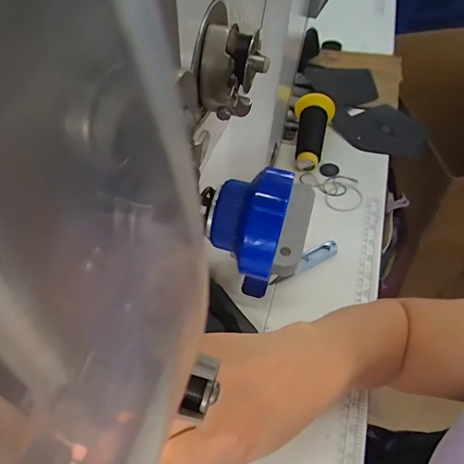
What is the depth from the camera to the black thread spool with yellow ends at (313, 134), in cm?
62.1
